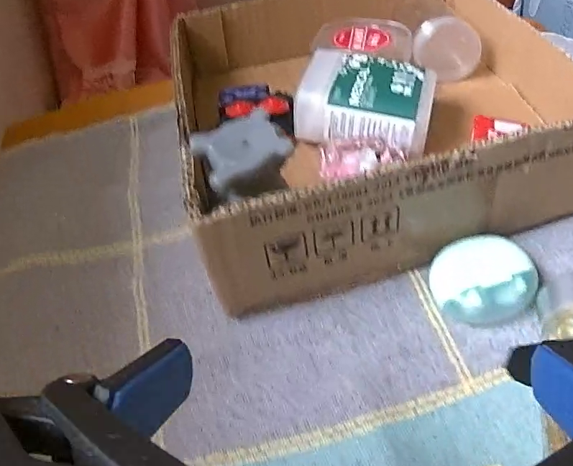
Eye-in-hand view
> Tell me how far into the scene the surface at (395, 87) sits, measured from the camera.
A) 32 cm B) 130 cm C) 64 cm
A) 32 cm
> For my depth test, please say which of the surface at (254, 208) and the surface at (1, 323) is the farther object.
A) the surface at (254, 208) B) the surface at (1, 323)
B) the surface at (1, 323)
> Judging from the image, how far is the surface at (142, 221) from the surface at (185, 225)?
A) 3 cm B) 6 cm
A) 3 cm
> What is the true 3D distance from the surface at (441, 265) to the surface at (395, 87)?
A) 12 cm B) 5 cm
A) 12 cm
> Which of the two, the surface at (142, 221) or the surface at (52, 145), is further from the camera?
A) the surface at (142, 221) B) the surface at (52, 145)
B) the surface at (52, 145)
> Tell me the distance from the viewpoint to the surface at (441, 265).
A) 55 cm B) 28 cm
B) 28 cm
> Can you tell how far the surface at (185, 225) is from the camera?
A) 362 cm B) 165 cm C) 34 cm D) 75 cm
C) 34 cm
